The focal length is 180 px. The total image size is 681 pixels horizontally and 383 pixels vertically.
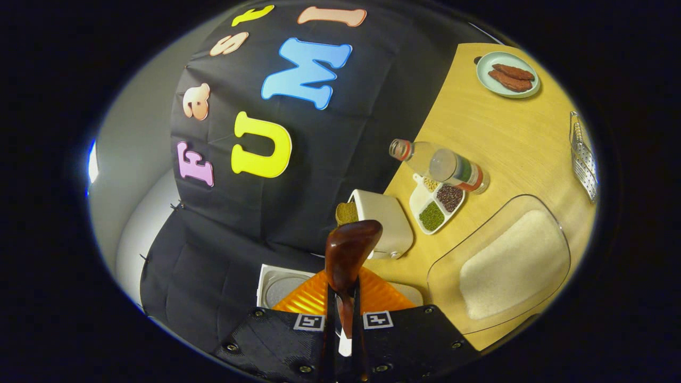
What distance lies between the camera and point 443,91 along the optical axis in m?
0.403

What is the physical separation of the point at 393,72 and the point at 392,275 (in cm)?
81.9

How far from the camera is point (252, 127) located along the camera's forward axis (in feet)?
2.084

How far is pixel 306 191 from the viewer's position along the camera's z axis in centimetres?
84.1

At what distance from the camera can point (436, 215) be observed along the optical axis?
1.226 ft

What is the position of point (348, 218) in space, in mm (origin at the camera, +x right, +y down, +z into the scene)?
(15, 74, 464)

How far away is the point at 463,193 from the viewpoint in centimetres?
29.5

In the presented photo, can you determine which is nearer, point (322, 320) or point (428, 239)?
point (322, 320)

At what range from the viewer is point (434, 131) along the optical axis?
0.456 metres

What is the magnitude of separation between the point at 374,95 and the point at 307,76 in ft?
0.899

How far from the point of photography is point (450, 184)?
24.7 cm

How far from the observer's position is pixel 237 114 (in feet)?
1.930

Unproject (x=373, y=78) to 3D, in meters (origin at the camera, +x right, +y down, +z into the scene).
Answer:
(0.113, -0.486, 0.494)

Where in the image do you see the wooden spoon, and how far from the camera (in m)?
(348, 255), 0.088 m

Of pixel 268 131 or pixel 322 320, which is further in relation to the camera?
pixel 268 131

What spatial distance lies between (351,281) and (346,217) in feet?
1.206

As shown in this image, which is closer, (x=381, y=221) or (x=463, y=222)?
(x=463, y=222)

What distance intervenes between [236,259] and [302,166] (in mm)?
895
